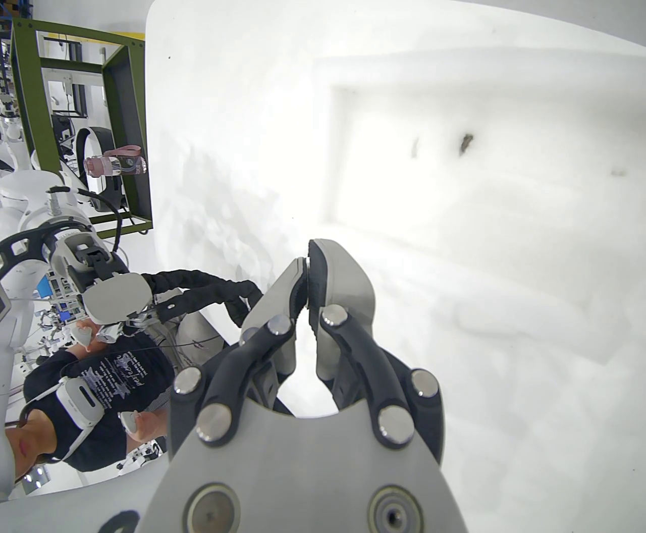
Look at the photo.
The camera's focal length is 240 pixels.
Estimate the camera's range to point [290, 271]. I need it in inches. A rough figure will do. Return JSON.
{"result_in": 5}
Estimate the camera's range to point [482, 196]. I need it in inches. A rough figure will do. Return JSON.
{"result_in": 7}
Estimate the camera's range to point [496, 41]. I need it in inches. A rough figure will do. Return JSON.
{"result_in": 6}
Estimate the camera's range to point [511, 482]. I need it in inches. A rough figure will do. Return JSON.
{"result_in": 9}
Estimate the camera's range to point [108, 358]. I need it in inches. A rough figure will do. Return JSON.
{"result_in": 31}
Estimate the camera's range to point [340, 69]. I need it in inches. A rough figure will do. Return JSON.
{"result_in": 7}
